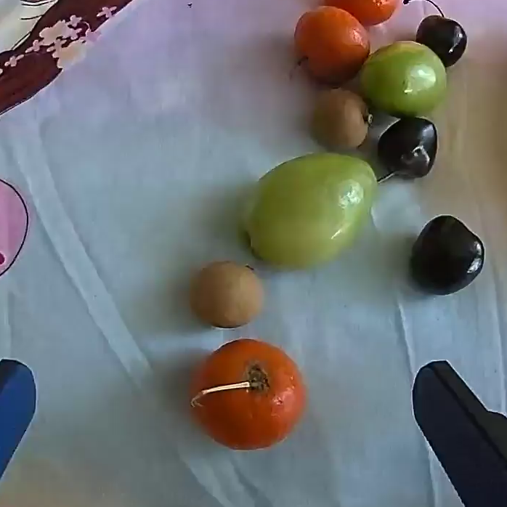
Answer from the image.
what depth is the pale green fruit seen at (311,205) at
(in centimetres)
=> 14.6
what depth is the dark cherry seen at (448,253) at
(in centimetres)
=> 15.2
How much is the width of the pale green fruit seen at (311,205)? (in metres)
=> 0.039
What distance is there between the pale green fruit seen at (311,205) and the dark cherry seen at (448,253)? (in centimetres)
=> 5.8
